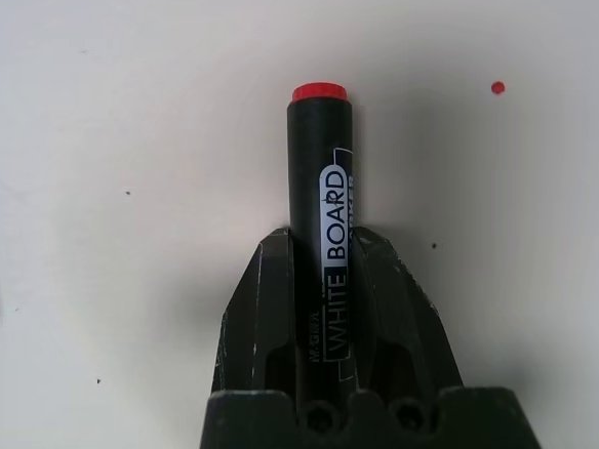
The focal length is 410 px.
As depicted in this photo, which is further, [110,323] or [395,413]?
[110,323]

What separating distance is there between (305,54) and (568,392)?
0.448 feet

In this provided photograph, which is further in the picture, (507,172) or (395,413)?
(507,172)

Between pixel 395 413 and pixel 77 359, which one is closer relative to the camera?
pixel 395 413

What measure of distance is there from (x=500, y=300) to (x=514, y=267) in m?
0.012

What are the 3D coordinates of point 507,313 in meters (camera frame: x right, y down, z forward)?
(0.066, 0.028, 0.129)

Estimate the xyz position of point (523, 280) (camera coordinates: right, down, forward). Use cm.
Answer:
(7.2, 1.8, 13.1)

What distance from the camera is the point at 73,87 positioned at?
5.12 inches

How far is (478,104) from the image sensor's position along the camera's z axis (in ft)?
0.446

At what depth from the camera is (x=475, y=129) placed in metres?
0.135

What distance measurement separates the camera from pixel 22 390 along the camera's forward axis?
0.121 metres

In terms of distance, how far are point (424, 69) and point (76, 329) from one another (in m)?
0.140

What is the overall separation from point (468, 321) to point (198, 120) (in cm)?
10.8

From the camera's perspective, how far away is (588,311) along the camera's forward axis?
130mm

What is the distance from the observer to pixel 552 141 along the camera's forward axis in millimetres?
135

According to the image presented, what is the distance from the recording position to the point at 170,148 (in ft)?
0.427

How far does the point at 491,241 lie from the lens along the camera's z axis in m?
0.132
